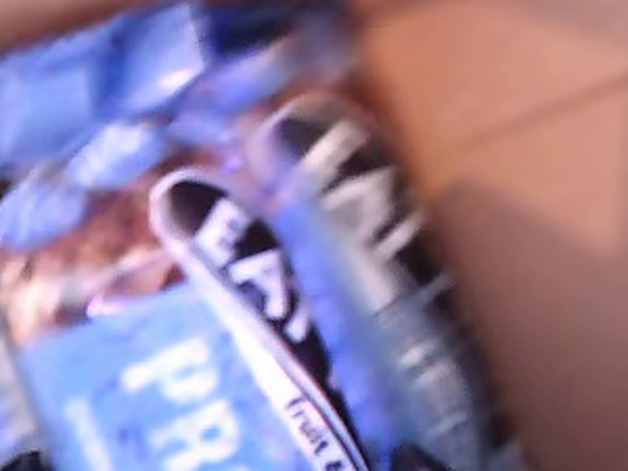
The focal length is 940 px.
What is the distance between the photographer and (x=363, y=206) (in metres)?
0.132

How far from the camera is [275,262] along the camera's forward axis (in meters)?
0.124

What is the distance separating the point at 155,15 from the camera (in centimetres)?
12.4

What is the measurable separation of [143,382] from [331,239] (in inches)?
1.25

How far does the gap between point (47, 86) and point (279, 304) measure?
43mm

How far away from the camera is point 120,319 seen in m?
0.119

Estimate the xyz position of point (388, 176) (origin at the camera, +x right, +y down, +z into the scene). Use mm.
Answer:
(10, -8, 135)

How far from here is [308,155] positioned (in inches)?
5.08

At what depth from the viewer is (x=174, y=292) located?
0.394ft

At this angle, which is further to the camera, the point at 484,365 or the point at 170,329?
the point at 484,365

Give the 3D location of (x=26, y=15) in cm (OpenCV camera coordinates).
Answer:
(-3.5, -2.7, 11.5)

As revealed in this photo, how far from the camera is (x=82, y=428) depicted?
11.9cm

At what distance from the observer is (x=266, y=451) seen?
0.395 ft

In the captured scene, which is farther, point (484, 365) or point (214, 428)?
point (484, 365)

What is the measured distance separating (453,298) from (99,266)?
5.1 cm

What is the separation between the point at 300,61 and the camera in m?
0.132

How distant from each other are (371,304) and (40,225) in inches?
1.80

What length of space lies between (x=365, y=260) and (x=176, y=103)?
1.31 inches

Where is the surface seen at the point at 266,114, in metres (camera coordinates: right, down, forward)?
(-0.006, -0.016, 0.128)

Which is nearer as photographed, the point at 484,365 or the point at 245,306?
the point at 245,306
